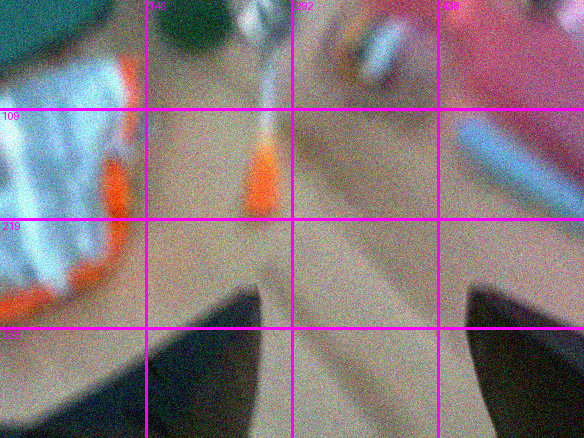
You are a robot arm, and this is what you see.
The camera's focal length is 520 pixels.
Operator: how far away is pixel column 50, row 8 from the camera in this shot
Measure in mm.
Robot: 323 mm or so.
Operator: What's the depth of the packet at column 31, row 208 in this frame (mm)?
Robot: Approximately 231 mm.
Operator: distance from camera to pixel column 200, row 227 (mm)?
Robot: Estimated at 251 mm.
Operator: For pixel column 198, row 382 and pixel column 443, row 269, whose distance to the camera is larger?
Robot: My answer is pixel column 443, row 269.
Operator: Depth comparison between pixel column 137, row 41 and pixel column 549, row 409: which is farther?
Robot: Pixel column 137, row 41 is more distant.
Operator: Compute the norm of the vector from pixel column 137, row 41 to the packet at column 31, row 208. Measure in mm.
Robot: That's roughly 148 mm.
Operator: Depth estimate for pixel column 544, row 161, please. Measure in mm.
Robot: Looks like 233 mm.
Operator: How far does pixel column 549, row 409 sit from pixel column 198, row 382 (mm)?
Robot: They're about 53 mm apart.
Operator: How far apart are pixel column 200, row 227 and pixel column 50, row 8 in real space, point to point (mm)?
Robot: Just about 179 mm.
